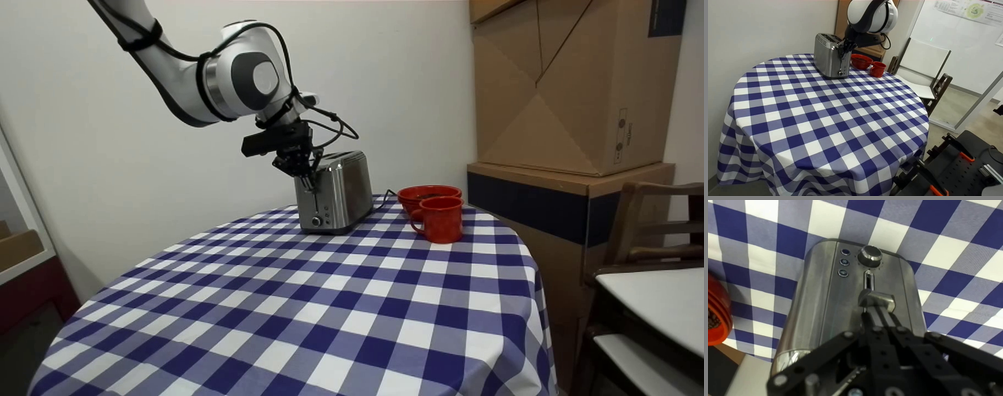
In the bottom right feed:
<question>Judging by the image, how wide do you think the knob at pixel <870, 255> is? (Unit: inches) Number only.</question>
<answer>1.0</answer>
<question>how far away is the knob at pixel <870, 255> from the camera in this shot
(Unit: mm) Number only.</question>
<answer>226</answer>
